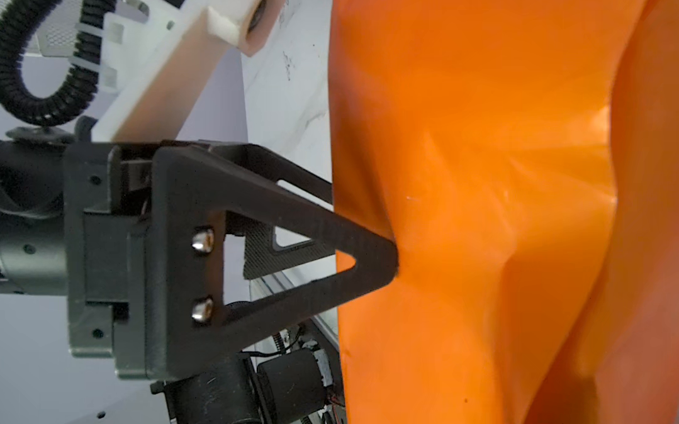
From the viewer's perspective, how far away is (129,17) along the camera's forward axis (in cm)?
18.8

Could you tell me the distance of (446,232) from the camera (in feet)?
0.392

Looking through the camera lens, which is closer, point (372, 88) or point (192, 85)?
point (372, 88)

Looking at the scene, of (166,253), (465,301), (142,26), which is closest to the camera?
(465,301)

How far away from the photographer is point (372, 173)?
0.158 meters

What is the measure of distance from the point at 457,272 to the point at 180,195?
0.084 m

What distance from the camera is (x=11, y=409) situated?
2.204 ft

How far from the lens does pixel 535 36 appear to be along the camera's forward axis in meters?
0.077

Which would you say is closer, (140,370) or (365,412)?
(140,370)

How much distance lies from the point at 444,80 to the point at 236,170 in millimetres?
74

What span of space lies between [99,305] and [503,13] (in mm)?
142

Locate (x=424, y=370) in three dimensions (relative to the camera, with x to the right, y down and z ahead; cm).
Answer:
(2.9, 4.9, 13.8)

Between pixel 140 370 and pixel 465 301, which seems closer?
pixel 465 301

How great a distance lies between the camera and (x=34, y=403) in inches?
26.76

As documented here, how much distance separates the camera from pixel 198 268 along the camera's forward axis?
14.3 centimetres

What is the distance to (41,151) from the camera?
188mm

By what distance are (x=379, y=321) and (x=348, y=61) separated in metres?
0.093

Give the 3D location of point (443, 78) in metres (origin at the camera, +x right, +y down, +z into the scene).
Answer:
(0.028, -0.032, 0.107)

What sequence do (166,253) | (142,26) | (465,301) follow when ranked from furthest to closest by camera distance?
(142,26)
(166,253)
(465,301)

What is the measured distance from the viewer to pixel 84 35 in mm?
185

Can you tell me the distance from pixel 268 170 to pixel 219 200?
0.093 m

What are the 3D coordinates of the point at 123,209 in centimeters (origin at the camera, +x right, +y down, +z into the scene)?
(-6.5, -0.1, 15.4)

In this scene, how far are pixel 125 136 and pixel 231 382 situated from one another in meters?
0.287
